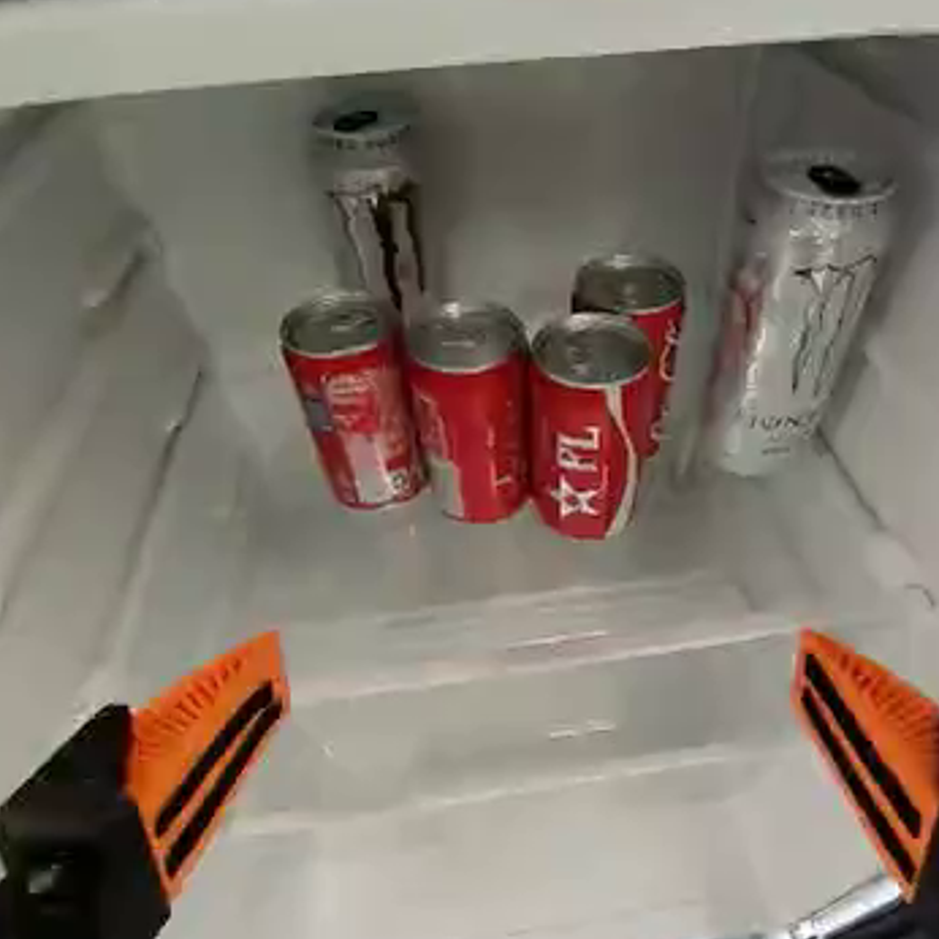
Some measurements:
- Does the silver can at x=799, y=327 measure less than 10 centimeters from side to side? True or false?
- True
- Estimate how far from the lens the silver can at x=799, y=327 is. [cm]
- 29.6 centimeters
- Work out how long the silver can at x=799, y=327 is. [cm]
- 15.7 centimeters
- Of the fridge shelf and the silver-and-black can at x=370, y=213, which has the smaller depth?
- The silver-and-black can
